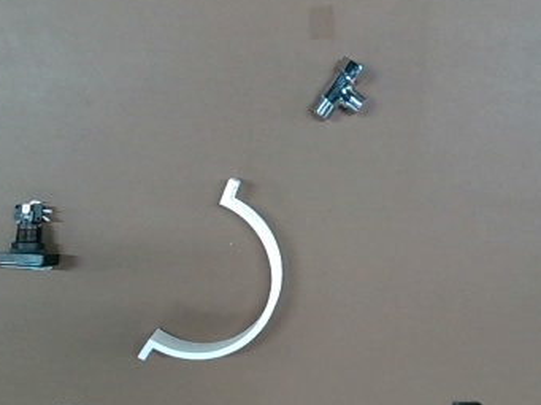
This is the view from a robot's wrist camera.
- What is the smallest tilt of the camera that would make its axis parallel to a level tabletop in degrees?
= 81
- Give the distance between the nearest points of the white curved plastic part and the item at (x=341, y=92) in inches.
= 3.6
